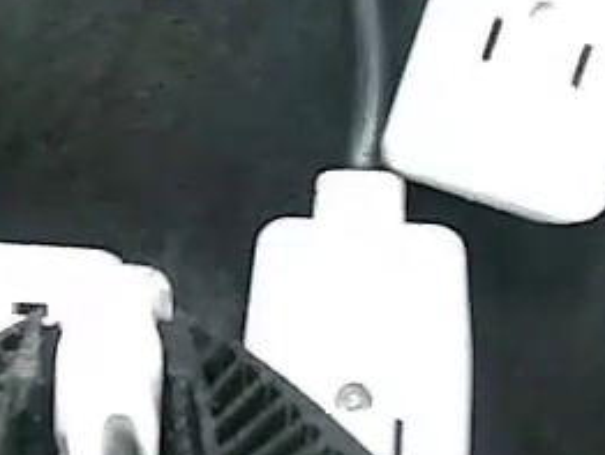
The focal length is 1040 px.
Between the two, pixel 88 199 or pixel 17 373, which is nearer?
pixel 17 373

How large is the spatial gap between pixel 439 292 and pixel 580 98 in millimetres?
33

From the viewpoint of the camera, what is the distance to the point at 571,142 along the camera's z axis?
0.491 ft

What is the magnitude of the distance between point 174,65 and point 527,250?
0.067 m

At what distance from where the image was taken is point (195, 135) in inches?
7.04

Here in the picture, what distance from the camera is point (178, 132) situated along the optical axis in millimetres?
179

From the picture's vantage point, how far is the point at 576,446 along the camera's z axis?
0.161 metres

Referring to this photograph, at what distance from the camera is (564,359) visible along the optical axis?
162 millimetres

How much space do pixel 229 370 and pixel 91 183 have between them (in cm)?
6.9

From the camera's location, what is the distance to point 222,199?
0.178 m

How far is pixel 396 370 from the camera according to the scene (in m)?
0.148

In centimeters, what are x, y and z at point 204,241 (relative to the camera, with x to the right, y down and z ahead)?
(-1.7, 0.2, 17.7)

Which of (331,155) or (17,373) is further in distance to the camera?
(331,155)

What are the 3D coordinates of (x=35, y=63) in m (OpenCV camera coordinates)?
(-0.047, -0.029, 0.180)

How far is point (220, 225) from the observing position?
0.177 m

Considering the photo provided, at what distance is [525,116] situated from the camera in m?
0.150

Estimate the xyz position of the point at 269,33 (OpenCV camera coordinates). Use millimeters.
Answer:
(-6, -33, 180)

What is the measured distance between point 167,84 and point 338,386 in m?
0.064

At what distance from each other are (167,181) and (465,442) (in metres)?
0.067
